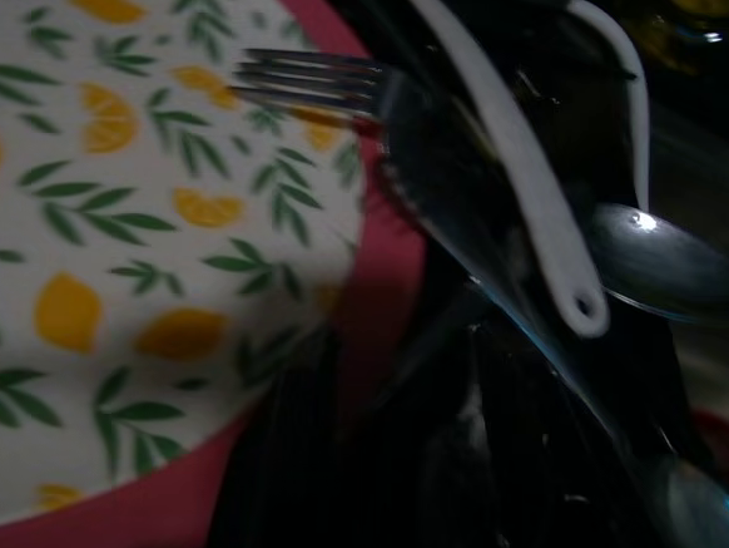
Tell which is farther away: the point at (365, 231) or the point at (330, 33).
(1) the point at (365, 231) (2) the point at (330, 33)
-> 2
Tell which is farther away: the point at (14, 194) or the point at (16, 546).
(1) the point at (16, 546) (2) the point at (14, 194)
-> 2
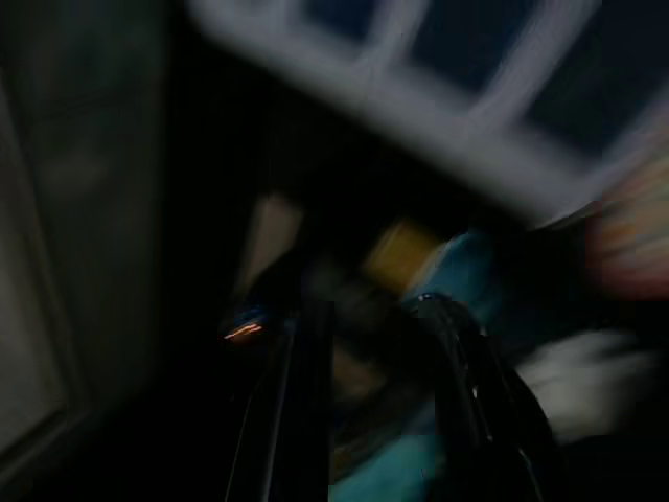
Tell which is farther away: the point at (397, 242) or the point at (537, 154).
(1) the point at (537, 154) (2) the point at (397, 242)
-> 2
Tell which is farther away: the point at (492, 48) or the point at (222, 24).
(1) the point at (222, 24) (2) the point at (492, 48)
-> 1
